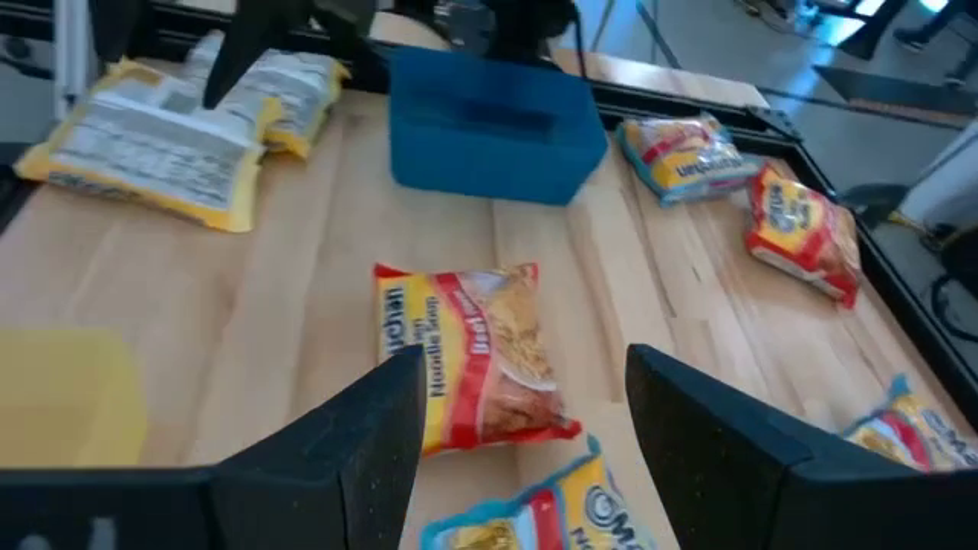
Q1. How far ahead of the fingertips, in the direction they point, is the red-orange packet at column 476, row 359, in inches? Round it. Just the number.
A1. 6

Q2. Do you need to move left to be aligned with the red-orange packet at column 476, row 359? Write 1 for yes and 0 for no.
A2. 1

